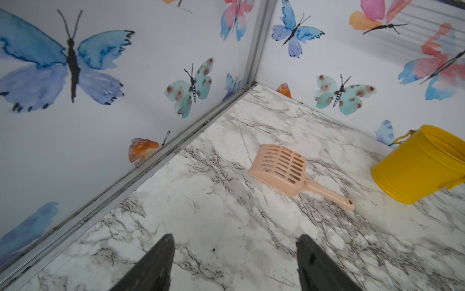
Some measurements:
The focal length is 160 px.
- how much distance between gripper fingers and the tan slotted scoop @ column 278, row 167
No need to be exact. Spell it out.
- Twenty-one centimetres
